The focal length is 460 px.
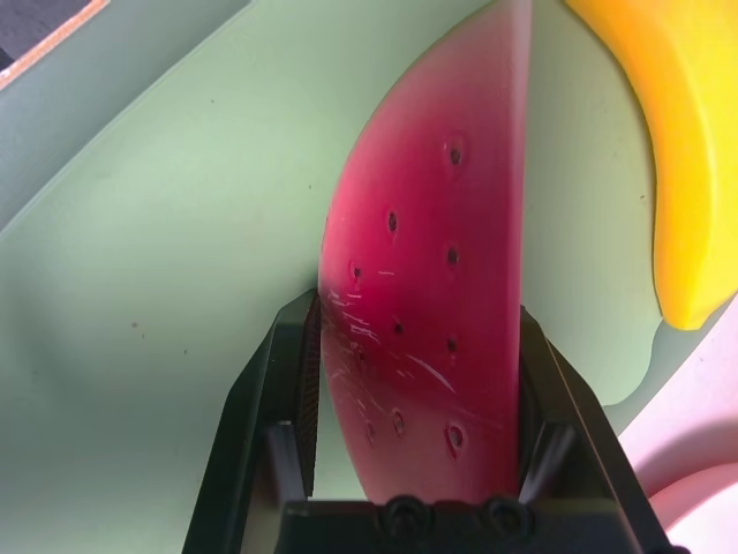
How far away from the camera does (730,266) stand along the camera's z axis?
160 mm

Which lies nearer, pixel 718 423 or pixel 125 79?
pixel 125 79

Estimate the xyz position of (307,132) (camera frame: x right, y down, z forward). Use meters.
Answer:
(-0.015, -0.040, 0.125)

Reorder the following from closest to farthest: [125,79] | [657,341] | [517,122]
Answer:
1. [517,122]
2. [125,79]
3. [657,341]

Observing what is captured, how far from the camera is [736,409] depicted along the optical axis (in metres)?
0.195

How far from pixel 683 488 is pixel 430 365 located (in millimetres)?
170

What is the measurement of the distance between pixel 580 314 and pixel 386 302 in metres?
0.092

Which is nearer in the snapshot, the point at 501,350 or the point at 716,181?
the point at 501,350

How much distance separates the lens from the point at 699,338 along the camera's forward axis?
0.181 metres

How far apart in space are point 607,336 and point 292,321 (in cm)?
12.4

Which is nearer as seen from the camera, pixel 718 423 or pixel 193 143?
pixel 193 143

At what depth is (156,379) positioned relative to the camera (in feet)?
0.423

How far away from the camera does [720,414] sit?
0.193 metres

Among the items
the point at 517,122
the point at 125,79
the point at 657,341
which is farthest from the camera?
the point at 657,341

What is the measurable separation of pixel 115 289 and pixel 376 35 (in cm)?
9.9

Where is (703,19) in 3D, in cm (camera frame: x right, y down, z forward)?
(9.9, -7.5, 13.1)

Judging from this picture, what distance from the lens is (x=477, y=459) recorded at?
9.2cm

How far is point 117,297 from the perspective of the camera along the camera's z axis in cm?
12.1

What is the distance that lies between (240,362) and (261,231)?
40 mm

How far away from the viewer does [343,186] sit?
12.5 cm

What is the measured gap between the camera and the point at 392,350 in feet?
0.350

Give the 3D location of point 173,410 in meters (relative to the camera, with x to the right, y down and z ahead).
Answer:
(-0.055, 0.039, 0.133)

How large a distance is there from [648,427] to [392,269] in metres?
0.148
